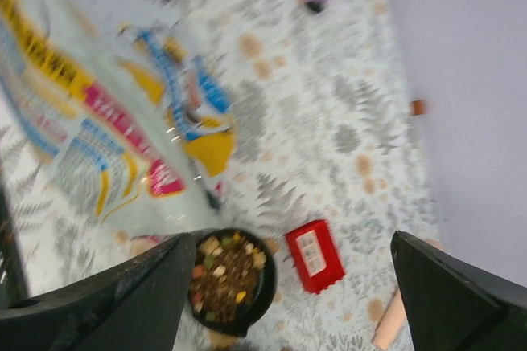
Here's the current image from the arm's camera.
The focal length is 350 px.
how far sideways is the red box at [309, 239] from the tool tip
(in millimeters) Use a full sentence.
The lateral move that lines the hand up with the red box at [309, 239] is 24mm right.
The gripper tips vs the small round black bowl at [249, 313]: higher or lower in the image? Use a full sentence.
The gripper tips are higher in the image.
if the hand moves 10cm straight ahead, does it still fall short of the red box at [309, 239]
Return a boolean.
True
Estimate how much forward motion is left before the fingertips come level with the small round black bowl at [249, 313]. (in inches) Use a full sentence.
In the gripper's forward direction, the gap from the tips to the small round black bowl at [249, 313] measures 3.6in.
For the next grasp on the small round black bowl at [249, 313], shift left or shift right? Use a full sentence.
In this image, the small round black bowl at [249, 313] sits on the gripper's left.
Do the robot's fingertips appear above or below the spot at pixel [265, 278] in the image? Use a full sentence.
The robot's fingertips appear above the spot at pixel [265, 278] in the image.
